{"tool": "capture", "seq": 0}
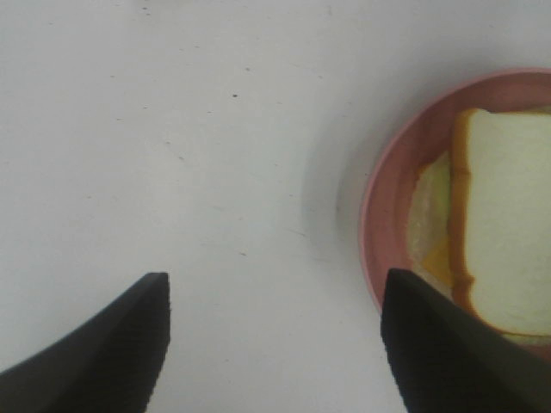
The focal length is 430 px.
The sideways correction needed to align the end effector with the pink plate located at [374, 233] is 7 cm to the right.
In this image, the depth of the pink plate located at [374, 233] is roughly 29 cm.
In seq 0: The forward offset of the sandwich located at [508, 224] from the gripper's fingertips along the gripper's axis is 12 cm.
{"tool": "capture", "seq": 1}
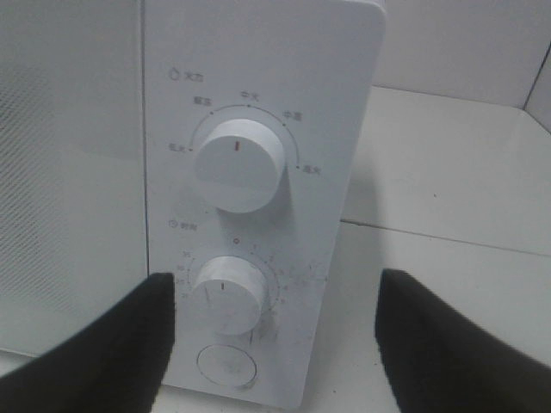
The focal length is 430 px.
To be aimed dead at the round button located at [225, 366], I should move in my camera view down.
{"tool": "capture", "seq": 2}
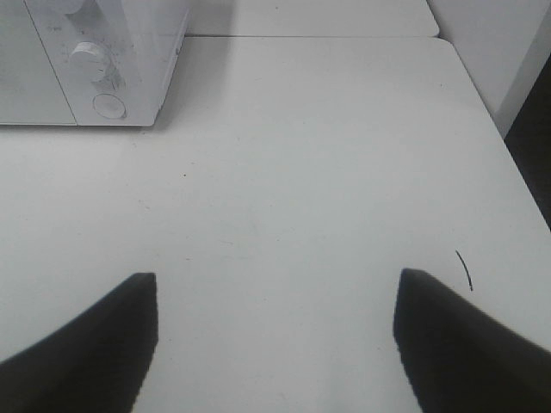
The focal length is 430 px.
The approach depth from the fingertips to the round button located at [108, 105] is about 40 cm.
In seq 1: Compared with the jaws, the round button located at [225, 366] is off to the left.
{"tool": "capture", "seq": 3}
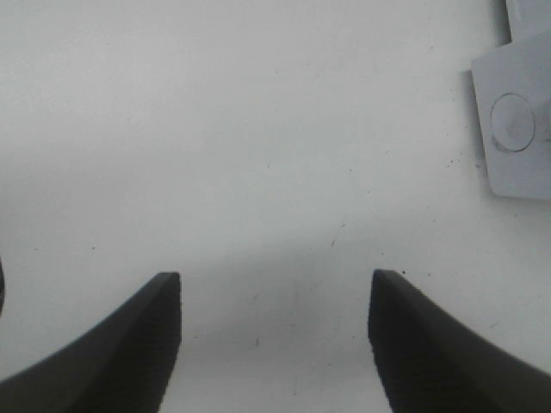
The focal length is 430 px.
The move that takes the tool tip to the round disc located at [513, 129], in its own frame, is 15 cm to the right, 1 cm up and 15 cm forward.
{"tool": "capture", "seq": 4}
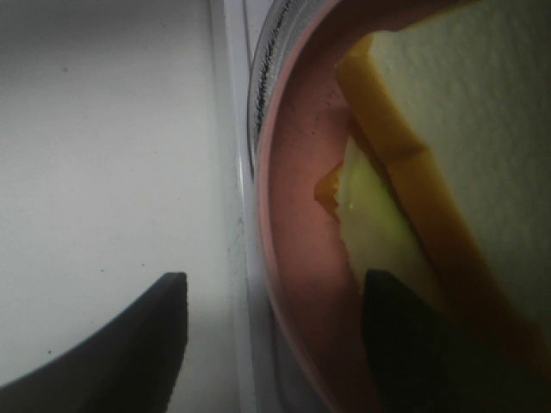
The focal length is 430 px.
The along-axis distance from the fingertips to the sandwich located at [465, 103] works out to 4 cm.
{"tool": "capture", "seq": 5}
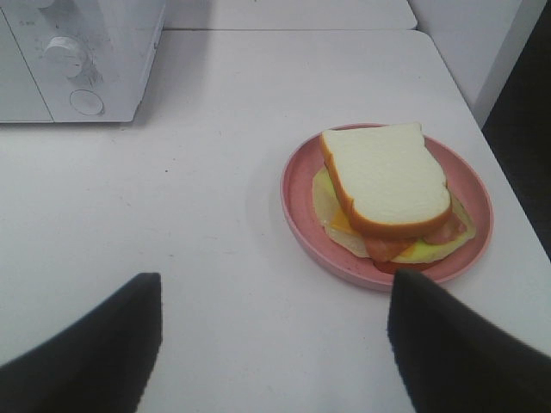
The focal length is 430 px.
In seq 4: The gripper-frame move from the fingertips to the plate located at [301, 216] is 1 cm to the right, 1 cm up and 4 cm forward.
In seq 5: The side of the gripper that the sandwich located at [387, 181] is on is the right.
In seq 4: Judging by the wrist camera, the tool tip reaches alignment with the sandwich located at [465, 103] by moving up.
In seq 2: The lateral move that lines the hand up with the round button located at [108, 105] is 18 cm to the left.
